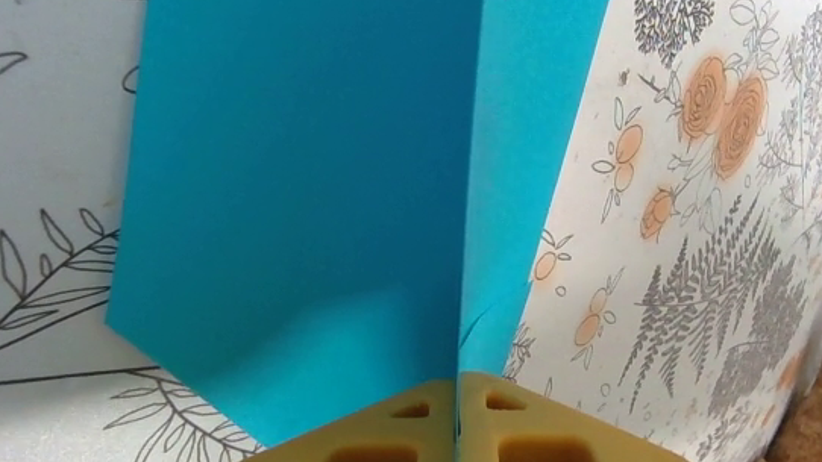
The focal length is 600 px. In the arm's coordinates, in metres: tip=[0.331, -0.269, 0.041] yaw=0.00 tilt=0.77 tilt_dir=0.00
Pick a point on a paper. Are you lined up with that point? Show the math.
Paper: at (316, 94)
Spot straight below the gripper: (388, 352)
Error right in the picture ≈ -0.005 m
Error up in the picture ≈ 0.047 m
Picture right, in the arm's axes = (cos(yaw), sin(yaw)) = (cos(0.00), sin(0.00)) = (1.000, 0.000)
Picture up, in the arm's axes = (-sin(yaw), cos(yaw)) = (0.000, 1.000)
Move = error right · picture right + error up · picture up = -0.005 · (1.000, 0.000) + 0.047 · (0.000, 1.000) = (-0.005, 0.047) m
Target = tip + move = (0.331, -0.269) + (-0.005, 0.047) = (0.326, -0.222) m
Length of the move = √((-0.005)² + 0.047²) = 0.047 m
Lined up (within 0.02 m)? 0.047 ≥ 0.02, so no
